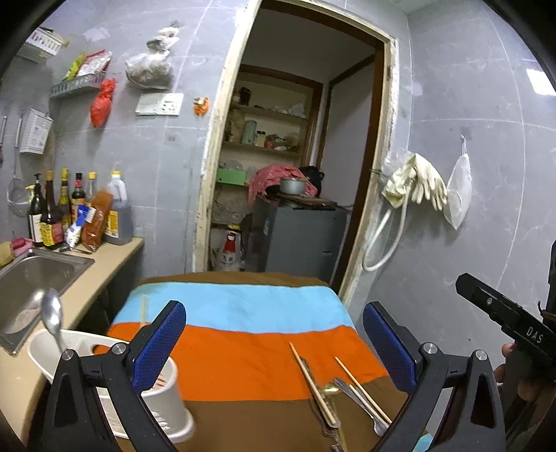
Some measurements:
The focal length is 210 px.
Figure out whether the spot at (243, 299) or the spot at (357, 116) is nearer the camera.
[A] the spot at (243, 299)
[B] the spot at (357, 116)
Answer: [A]
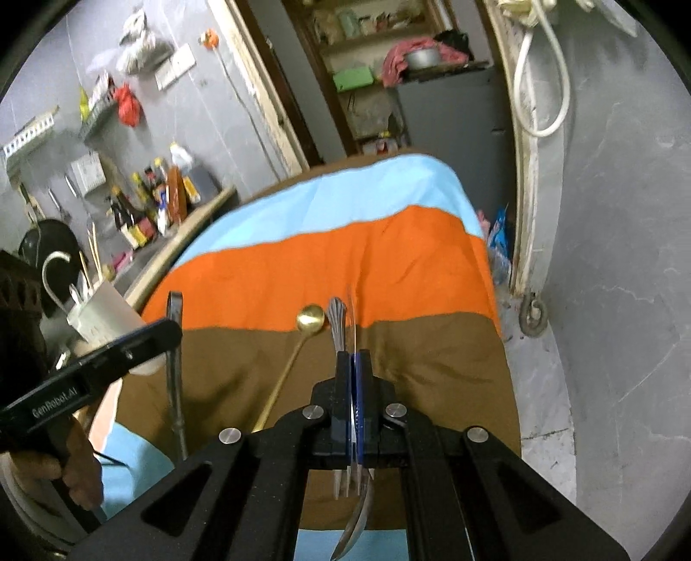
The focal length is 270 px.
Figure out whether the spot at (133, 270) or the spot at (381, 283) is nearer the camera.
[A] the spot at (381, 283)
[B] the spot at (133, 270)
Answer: [A]
